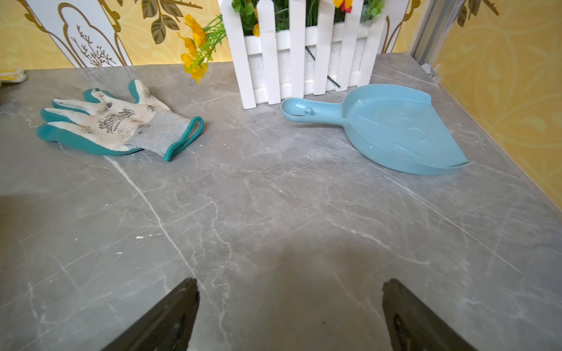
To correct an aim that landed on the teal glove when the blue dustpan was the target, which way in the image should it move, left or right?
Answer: Right
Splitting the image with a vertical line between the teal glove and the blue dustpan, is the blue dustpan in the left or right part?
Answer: Right
